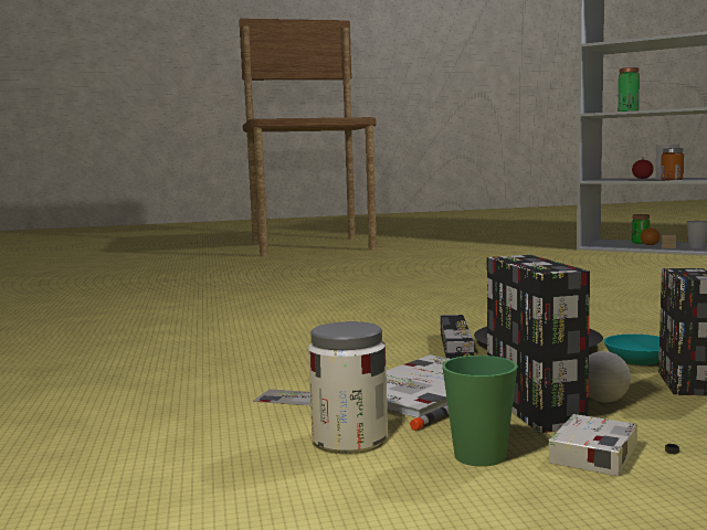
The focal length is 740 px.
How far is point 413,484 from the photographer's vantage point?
2.450 feet

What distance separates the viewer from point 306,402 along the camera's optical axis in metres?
1.008

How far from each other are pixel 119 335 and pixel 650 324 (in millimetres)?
1013

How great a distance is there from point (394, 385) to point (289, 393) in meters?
0.149

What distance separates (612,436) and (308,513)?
1.088 ft

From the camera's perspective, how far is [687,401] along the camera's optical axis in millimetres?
953

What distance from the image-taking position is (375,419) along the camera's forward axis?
832mm

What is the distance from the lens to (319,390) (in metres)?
0.829

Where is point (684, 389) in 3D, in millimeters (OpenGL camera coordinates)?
(443, -167, -975)

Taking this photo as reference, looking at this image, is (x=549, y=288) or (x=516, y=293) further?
(x=516, y=293)

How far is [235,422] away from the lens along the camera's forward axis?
94.6 centimetres

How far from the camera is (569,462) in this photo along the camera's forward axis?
768mm

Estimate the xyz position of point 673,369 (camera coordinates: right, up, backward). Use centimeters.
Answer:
(43.0, -14.0, -97.8)

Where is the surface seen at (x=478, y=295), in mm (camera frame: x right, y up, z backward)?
(293, -71, -1722)

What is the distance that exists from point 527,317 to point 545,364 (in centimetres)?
6.0

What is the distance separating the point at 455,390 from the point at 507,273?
8.35 inches

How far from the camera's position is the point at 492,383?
0.757 metres

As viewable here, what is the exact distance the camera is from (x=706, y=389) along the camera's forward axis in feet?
3.180

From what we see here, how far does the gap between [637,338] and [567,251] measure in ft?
4.184
